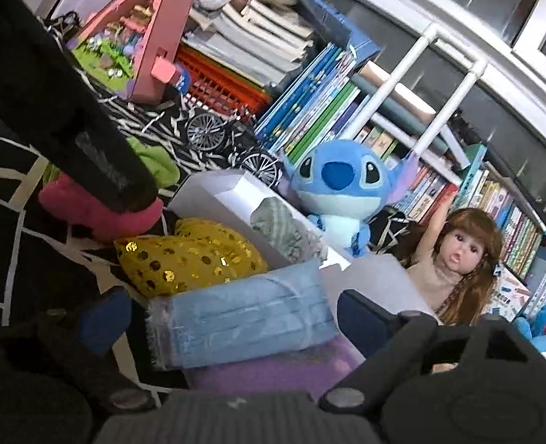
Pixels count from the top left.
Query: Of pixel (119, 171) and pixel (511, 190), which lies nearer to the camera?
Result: Pixel (119, 171)
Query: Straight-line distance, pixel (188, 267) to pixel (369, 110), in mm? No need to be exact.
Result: Approximately 522 mm
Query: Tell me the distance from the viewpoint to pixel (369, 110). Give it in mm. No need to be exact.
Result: Approximately 615 mm
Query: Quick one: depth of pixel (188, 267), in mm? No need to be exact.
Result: Approximately 193 mm
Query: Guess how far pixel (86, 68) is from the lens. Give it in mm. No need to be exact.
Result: Approximately 545 mm
